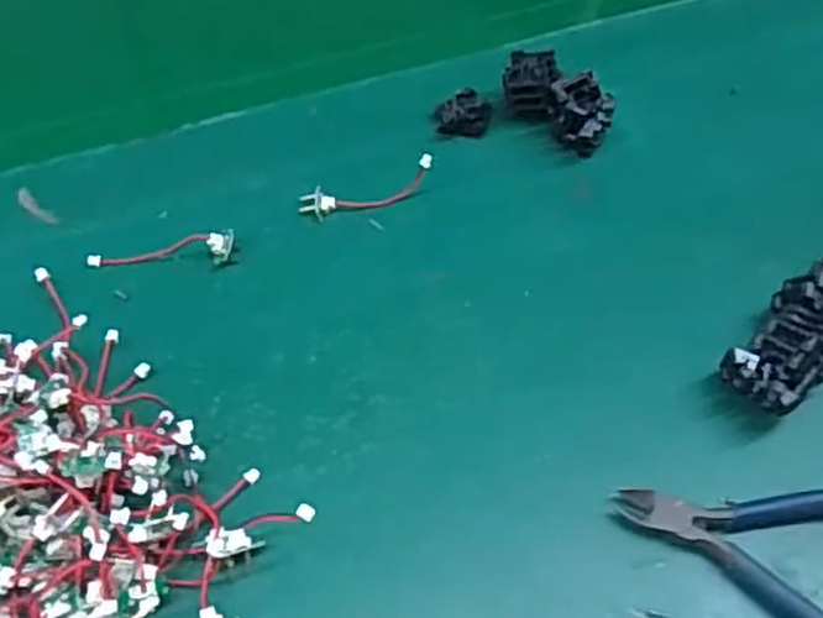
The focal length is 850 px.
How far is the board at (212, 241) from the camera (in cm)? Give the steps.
Opposite edges: (85, 263), (234, 245)
Real size: about 6.4 cm
Apparent size = sqrt((234 - 85)^2 + (263 - 245)^2) = 150 px
Distance from the camera = focal length * real size / apparent size = 850 * 6.4 / 150 = 36.3 cm
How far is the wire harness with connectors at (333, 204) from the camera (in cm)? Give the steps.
Opposite edges: (298, 209), (431, 167)
Real size: about 6.4 cm
Apparent size = sqrt((431 - 298)^2 + (209 - 167)^2) = 139 px
Distance from the camera = focal length * real size / apparent size = 850 * 6.4 / 139 = 39.1 cm
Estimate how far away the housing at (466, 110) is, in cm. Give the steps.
Opposite edges: (433, 112), (492, 112)
Real size: about 2.8 cm
Apparent size = 492 - 433 = 59 px
Distance from the camera = focal length * real size / apparent size = 850 * 2.8 / 59 = 40.3 cm
